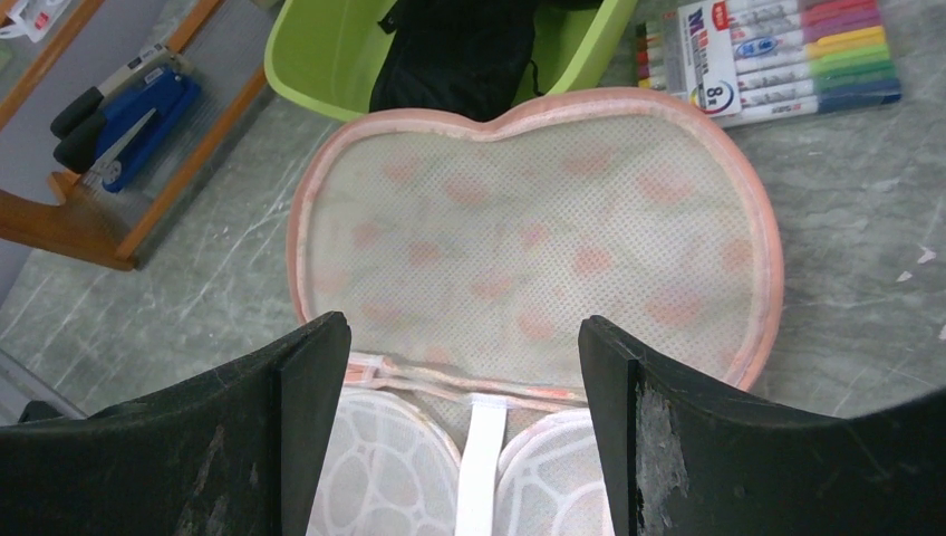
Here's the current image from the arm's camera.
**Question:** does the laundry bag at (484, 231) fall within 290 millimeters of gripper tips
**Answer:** yes

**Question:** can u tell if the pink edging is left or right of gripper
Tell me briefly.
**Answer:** Easy: right.

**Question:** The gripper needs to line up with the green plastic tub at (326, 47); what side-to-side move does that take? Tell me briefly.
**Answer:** Around 132 millimeters left.

